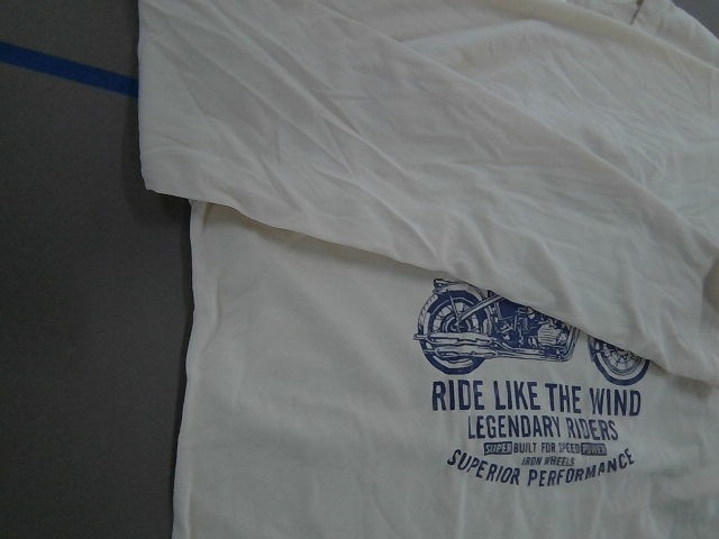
<question>Range to pixel (358, 504)? Measure in centimetres. Tell me briefly.</question>
<answer>27.8cm, roughly.</answer>
<question>Range to pixel (23, 376)? Measure in centimetres. Tell me briefly.</question>
<answer>23.7cm, roughly.</answer>
<question>Range to pixel (700, 365)? Measure in centimetres. Tell me briefly.</question>
<answer>36.0cm, roughly.</answer>
